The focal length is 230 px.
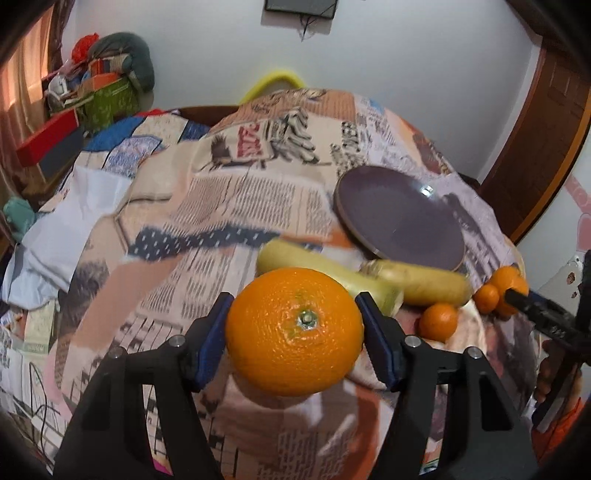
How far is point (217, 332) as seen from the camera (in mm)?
83

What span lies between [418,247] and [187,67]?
1569mm

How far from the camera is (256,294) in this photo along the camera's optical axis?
0.091m

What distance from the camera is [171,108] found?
1205 mm

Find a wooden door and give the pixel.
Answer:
(547, 129)

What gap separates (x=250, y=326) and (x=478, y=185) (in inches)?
105.33

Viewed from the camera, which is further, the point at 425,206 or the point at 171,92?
the point at 171,92

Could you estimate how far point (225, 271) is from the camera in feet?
0.592

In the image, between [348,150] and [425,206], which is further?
[348,150]

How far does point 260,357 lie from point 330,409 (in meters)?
0.094

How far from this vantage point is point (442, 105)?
1.263m

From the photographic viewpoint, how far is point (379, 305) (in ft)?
0.482

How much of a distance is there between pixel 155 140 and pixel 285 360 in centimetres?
84.4

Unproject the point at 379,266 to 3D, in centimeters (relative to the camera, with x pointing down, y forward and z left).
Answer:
(2.3, 18.3, -7.1)

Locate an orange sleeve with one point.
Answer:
(559, 435)

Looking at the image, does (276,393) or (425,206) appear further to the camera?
(425,206)

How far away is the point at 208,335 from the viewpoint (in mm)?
76

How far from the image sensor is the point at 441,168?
0.453 m

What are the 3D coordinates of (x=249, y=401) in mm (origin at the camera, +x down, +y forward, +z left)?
(108, 120, 31)

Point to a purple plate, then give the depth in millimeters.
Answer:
[403,218], 280 millimeters
